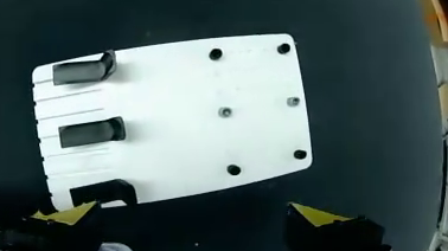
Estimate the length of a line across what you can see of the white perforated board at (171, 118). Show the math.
Physical span ≈ 15.7 cm
Edges: (161, 45), (183, 195)
Apparent span = √((183 - 161)² + (195 - 45)²) = 152 px
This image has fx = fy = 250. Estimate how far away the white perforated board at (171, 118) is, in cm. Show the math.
Depth = focal length · physical span / apparent span = 250 · 15.7 / 152 = 25.8 cm
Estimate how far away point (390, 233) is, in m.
0.303
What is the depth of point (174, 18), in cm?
26.0
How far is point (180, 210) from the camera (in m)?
0.256
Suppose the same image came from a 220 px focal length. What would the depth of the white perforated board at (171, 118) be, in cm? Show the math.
Depth = focal length · physical span / apparent span = 220 · 15.7 / 152 = 22.7 cm
